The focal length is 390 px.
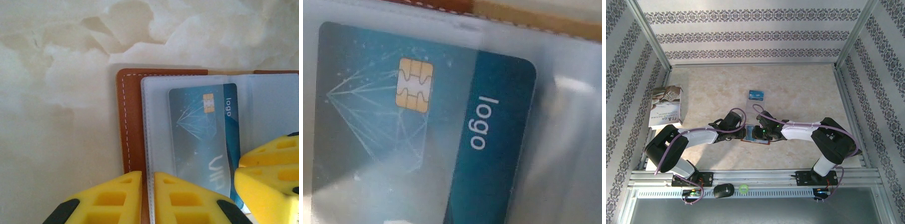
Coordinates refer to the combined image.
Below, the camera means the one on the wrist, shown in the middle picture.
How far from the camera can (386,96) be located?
9.1 cm

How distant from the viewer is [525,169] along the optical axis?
0.081m

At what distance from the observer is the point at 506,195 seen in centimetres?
8.4

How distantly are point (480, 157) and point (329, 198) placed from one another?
0.049m

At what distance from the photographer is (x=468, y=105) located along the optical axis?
0.083 meters

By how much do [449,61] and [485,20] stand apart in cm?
1.1

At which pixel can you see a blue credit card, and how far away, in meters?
(413,141), 0.090 meters

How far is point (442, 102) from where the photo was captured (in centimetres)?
8.5

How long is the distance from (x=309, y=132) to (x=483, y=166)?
51mm

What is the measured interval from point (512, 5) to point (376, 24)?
0.030 meters

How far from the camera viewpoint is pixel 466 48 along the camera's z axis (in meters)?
0.081

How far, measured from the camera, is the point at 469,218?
8.7 centimetres

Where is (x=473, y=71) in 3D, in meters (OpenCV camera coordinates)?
(0.004, -0.008, 0.081)

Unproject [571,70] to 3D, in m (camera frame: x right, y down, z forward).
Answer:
(0.023, -0.008, 0.076)

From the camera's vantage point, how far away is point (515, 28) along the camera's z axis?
0.079 m
